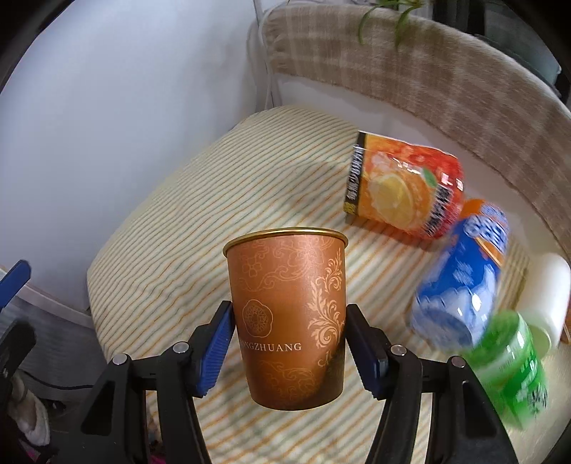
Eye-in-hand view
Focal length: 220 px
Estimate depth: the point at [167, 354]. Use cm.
Around 6.8 cm.
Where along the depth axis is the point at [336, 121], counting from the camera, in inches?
About 11.4 in from the camera.
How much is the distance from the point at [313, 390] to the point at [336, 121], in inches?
They're about 13.1 in apart.
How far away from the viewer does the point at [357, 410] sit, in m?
Estimated at 0.126 m.
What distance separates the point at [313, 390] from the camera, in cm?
Roughly 8.5 cm.
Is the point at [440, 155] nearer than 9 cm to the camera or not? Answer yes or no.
No
